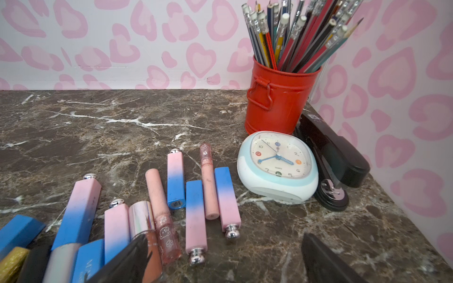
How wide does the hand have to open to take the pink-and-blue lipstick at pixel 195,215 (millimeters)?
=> The pink-and-blue lipstick at pixel 195,215: about 19 millimeters.
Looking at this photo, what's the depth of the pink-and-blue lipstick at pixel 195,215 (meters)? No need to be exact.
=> 0.17 meters.
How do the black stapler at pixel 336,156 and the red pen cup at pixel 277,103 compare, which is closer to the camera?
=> It looks like the black stapler is nearer.
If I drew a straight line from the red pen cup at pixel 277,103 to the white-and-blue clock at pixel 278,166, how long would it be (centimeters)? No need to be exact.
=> That's roughly 8 centimeters.
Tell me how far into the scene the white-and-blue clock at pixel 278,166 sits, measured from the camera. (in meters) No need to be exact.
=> Somewhere near 0.20 meters.
